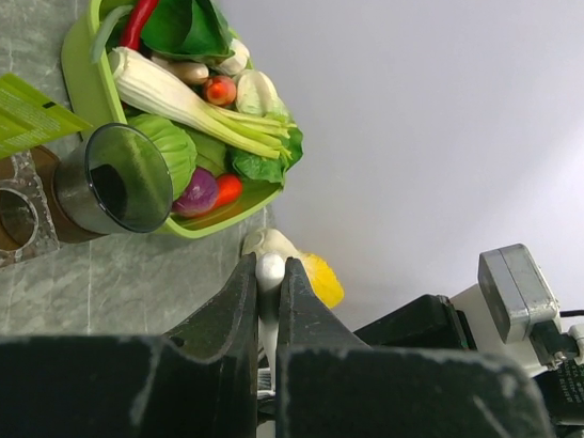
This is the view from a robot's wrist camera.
**Question:** What's nearer the camera in this picture, the spot at 177,111 or the spot at 221,64?
**Answer:** The spot at 177,111 is in front.

**Question:** What's nearer the camera in this picture, the spot at 414,250 or the spot at 250,314?
**Answer:** The spot at 250,314 is in front.

**Question:** What's nearer the camera in this picture, the spot at 150,55 or the spot at 358,112?
**Answer:** The spot at 150,55 is in front.

**Question:** Guess how far the spot at 76,71 is from the lens. (in meters)
**Answer:** It's roughly 0.408 m from the lens.

